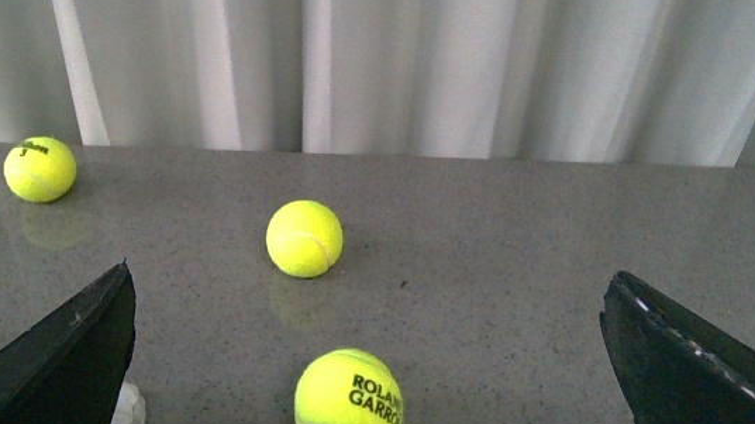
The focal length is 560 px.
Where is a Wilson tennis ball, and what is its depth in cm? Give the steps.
Pixel: (38, 168)
Edges: (40, 137), (40, 202)
Span in the image = 202 − 137 = 65 px
Real span ≈ 6.9 cm
Distance from the camera = focal length × real span / span in the image = 560 × 6.9 / 65 = 59.4 cm
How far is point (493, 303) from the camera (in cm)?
48.5
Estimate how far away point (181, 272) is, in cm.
51.7
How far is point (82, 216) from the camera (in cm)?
59.2
